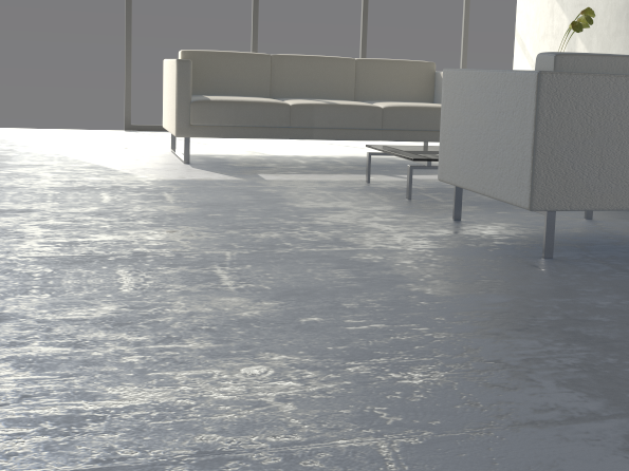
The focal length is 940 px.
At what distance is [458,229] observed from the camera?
345 cm

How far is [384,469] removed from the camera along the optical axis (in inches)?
53.7

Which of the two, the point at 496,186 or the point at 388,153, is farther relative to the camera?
the point at 388,153

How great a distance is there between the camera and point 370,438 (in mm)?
1476

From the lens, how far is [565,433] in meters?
1.51

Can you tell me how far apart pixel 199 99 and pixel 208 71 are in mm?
609

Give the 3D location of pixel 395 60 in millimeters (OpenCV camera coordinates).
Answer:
(544, -1172, 6215)

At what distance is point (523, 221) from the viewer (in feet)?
12.1

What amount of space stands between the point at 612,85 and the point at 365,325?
1310 millimetres

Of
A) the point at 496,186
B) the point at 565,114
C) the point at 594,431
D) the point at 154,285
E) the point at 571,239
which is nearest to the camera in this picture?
the point at 594,431

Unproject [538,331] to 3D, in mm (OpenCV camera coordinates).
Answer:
(508, 217, 2105)

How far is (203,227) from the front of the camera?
3.33 meters

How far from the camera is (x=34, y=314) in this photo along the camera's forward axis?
7.07 feet

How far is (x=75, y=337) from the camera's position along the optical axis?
78.2 inches

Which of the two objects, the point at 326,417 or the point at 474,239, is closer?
the point at 326,417

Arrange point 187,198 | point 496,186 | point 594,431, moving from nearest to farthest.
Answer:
point 594,431
point 496,186
point 187,198

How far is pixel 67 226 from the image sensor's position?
10.7 ft

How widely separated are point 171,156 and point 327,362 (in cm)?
411

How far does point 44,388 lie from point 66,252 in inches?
47.3

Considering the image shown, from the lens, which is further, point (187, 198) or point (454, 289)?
point (187, 198)

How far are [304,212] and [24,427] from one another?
2.31 meters

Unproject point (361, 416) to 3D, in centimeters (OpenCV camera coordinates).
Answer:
(8, 30, 157)

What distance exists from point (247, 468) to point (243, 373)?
423 millimetres
